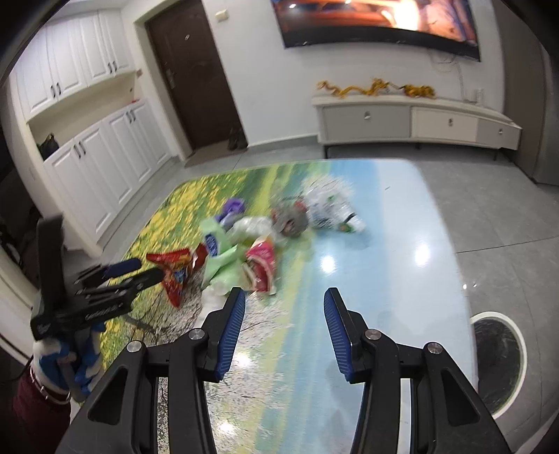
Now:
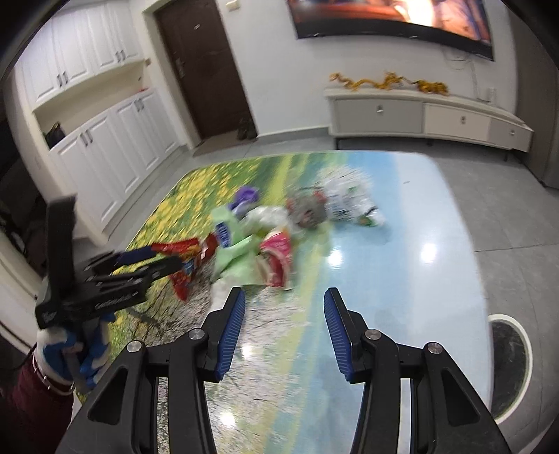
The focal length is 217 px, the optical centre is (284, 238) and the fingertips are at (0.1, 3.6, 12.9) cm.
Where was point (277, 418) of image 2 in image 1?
[265, 414]
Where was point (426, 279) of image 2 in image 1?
[407, 282]
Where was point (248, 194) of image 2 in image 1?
[235, 205]
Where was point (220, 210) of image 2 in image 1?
[209, 221]
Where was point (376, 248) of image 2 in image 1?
[356, 253]
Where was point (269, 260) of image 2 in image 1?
[253, 268]
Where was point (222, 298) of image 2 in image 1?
[212, 303]
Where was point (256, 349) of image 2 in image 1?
[243, 349]
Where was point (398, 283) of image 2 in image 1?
[379, 286]
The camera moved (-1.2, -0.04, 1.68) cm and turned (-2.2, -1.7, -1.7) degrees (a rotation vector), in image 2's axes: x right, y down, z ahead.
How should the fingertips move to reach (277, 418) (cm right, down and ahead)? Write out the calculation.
In image 1: (265, 414)
Lens distortion: too large to triangulate
Depth ≈ 13.6 cm
Right of the camera ≈ -0.6 cm
Down from the camera ≈ 15.3 cm
From the fingertips = (right, down, depth) − fingertips = (-0.6, 15.3, 13.6) − (0.1, 3.6, 12.9) = (-0.7, 11.7, 0.7) cm
Between the fingers? no
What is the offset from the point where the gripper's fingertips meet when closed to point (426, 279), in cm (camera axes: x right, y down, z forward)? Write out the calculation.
In image 1: (407, 282)
Lens distortion: too large to triangulate
Depth ≈ 18.9 cm
Right of the camera ≈ 14.9 cm
Down from the camera ≈ 4.4 cm
From the fingertips = (right, down, depth) − fingertips = (14.9, 4.4, 18.9) − (0.1, 3.6, 12.9) = (14.8, 0.8, 6.0) cm
Between the fingers? no
